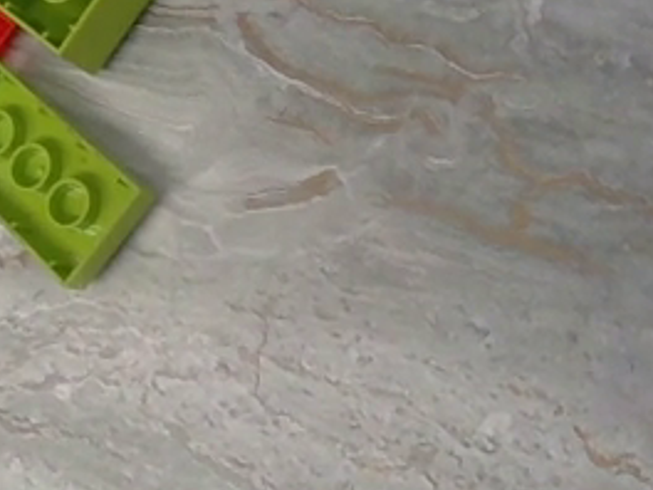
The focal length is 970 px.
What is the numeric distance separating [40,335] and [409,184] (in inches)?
4.09

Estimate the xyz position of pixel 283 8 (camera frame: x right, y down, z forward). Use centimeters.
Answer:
(-1.1, -6.0, 24.5)

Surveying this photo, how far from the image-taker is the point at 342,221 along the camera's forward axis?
233mm

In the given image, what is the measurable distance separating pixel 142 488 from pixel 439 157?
0.107m

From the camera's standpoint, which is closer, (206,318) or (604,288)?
(604,288)

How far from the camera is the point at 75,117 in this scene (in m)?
0.257

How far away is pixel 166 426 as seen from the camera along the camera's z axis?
238 mm

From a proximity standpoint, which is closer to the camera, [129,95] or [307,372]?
[307,372]

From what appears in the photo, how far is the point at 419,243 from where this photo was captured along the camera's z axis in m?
0.228

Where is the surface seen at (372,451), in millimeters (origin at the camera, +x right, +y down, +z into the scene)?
(9, 46, 223)

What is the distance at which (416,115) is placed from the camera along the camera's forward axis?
0.761 ft

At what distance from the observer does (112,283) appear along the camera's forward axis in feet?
0.811

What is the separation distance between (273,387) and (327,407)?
0.045 ft

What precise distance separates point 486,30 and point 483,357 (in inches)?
2.94

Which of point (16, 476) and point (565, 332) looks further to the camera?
point (16, 476)

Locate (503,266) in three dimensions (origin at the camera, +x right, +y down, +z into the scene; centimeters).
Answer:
(3.8, 0.4, 22.2)

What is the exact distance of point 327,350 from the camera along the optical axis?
0.230m

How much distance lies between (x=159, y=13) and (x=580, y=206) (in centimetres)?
11.8

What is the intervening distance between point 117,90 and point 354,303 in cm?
8.7

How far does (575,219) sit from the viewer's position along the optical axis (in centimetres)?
21.9

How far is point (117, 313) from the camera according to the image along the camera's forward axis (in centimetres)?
24.6
